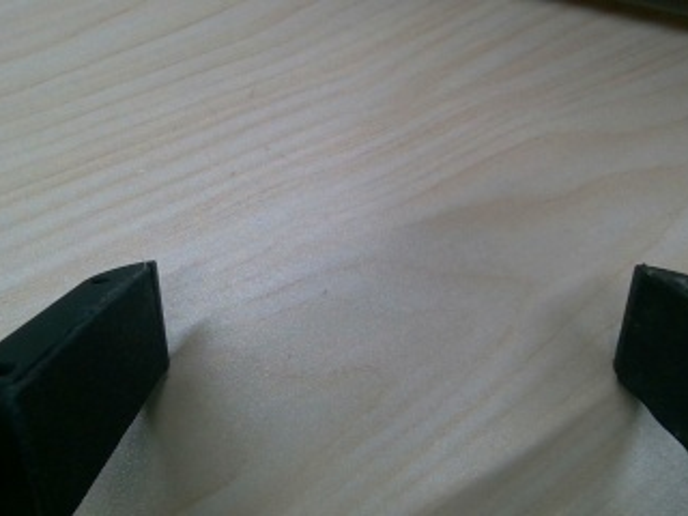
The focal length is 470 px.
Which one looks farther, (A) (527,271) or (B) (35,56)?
(B) (35,56)

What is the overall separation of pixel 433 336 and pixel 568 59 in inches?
3.76

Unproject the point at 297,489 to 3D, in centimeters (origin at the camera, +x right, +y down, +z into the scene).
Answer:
(-0.9, 4.4, 8.8)

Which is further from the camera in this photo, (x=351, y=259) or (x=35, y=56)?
(x=35, y=56)

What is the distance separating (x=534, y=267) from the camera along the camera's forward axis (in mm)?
107

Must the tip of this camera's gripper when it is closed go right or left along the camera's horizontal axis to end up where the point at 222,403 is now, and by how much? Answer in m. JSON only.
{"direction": "left", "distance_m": 0.035}

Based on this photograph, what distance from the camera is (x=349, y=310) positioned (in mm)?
103

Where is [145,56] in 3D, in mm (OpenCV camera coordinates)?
(-60, -60, 140)

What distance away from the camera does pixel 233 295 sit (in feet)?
0.346

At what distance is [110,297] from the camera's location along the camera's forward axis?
0.236 feet

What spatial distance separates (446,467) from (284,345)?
0.040 metres

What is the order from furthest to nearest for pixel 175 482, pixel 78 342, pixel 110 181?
1. pixel 110 181
2. pixel 175 482
3. pixel 78 342

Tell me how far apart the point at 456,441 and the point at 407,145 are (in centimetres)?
7.3

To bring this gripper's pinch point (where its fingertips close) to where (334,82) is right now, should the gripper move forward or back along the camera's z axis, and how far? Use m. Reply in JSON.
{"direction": "forward", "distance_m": 0.020}

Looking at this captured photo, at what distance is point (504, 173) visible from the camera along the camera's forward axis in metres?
0.118

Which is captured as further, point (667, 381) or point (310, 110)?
point (310, 110)

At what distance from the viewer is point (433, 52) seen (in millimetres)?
138

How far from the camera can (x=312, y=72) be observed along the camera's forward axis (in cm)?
13.5

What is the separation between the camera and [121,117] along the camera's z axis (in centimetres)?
12.9

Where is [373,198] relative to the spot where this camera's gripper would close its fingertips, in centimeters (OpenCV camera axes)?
(-0.4, -2.2, 0.2)

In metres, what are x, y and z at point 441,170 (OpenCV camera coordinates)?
(0.025, -0.022, 0.119)

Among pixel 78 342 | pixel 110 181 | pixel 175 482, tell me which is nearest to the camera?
pixel 78 342

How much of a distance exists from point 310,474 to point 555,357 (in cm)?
5.5

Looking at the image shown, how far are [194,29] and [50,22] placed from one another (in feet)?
0.155

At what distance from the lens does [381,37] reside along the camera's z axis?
141 mm

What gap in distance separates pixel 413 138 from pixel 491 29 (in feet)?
0.164

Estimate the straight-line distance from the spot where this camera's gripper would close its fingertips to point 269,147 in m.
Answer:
0.049
